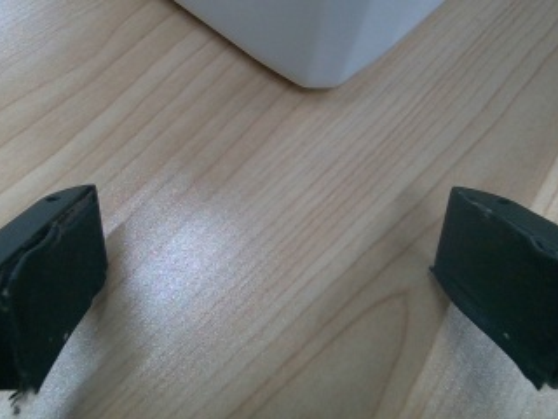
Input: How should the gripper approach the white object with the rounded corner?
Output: Move back first to see the whole object, then approach slowly so the fingers don't bump its corner.
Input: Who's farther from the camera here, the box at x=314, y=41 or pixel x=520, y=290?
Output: box at x=314, y=41
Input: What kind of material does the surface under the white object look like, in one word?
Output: Wood
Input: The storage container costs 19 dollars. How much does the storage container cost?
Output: 19 dollars
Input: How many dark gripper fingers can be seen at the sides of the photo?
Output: Two dark gripper fingers can be seen.
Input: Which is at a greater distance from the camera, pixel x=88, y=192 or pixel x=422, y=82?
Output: pixel x=422, y=82
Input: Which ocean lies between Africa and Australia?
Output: The Indian Ocean lies between Africa and Australia.
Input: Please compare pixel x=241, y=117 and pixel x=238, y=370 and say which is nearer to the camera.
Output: pixel x=238, y=370
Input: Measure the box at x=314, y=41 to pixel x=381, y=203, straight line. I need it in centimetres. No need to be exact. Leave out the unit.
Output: 5
